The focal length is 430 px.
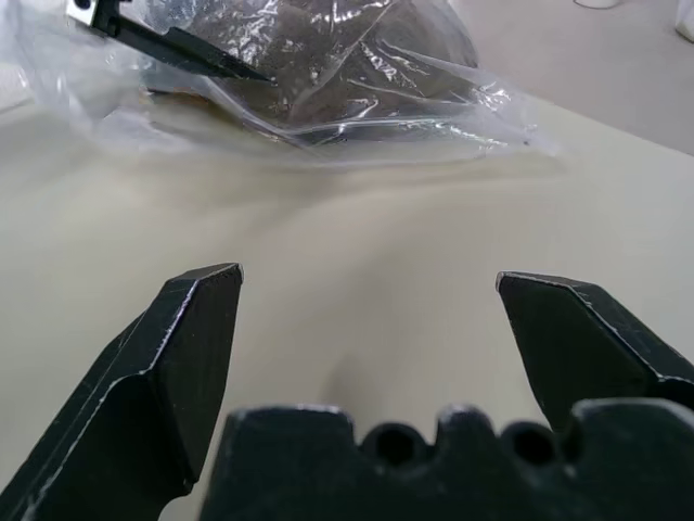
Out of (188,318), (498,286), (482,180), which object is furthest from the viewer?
(482,180)

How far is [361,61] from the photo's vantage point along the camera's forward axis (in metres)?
0.226

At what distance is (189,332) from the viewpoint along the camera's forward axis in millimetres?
67

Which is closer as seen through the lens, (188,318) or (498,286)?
(188,318)

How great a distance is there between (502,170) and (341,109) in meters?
0.088

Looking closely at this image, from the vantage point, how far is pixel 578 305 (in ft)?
0.234

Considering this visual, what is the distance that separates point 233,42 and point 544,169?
174 millimetres

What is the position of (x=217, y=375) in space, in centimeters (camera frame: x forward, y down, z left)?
(8.1, 2.2, 2.4)

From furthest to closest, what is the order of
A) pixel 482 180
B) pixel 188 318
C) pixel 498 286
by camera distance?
pixel 482 180 → pixel 498 286 → pixel 188 318

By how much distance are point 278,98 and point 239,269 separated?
0.493ft

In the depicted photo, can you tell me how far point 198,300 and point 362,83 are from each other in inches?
7.38

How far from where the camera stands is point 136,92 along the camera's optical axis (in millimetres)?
241

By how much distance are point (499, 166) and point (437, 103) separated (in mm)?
49

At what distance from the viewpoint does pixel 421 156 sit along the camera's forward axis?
0.725 feet

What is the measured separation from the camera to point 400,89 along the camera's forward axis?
0.750ft

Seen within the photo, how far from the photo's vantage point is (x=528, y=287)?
88 mm

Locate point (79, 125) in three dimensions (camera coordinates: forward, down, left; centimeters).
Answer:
(23.2, -7.3, 14.3)

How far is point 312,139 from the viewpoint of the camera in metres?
0.223

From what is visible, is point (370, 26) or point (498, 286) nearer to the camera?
point (498, 286)

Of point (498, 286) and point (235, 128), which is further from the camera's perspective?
point (235, 128)

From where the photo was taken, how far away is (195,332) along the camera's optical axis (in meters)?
0.070

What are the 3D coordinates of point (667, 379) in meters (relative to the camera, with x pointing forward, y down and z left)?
(0.058, 0.016, -0.044)

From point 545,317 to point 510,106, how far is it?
7.30 inches
